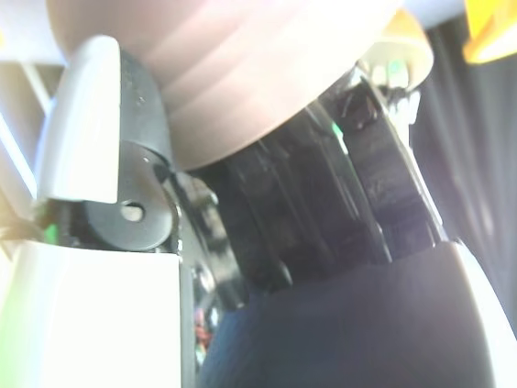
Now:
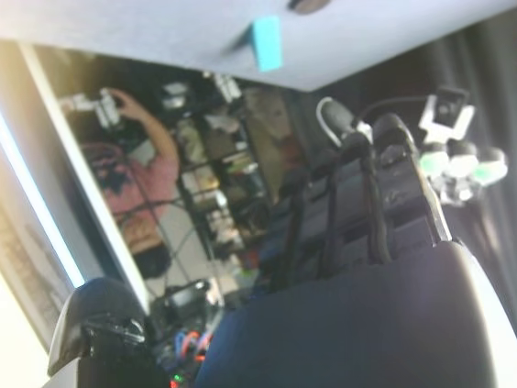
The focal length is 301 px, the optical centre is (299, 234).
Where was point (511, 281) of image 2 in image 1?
[490, 258]
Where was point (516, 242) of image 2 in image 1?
[493, 222]
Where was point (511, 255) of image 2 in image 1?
[488, 234]
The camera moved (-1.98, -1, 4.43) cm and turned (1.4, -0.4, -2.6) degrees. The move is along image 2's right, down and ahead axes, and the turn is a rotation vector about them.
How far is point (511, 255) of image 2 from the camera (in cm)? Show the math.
Same point in image 1: (488, 234)
Lens distortion: small
Corrected for the turn = (488, 234) rotated by (-1.4, 0.4, 2.6) degrees = (491, 250)
Parallax in x = 491 − 511 = -20 px
Pixels from centre = 491 − 299 = 192 px
Depth = (focal length × move right − pixels from centre × move ahead) / parallax = (301 × (-1.98) − 192 × 4.43) / (-20) = (-595.98 − 850.56) / (-20) = -1446.54 / (-20) = 72.3 cm
